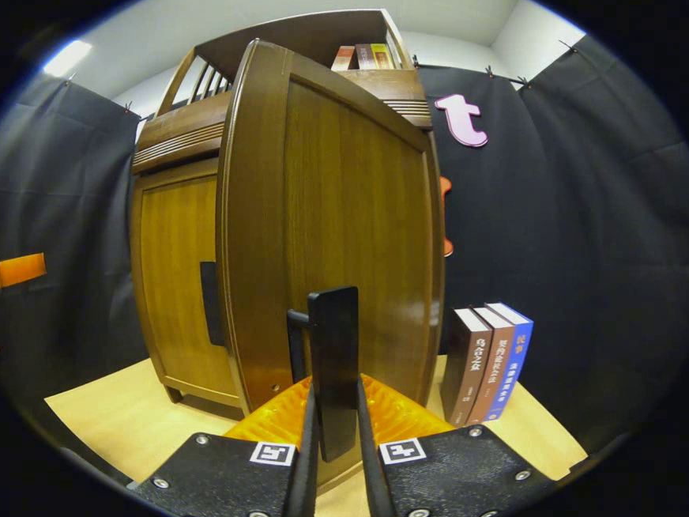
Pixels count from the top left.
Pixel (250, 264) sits 5.6 inches from the camera.
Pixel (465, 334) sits 16.3 inches from the camera.
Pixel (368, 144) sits 9.1 inches from the camera.
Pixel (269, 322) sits 5.9 inches from the camera.
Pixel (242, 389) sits 5.4 inches from the camera.
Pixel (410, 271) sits 11.7 inches from the camera.
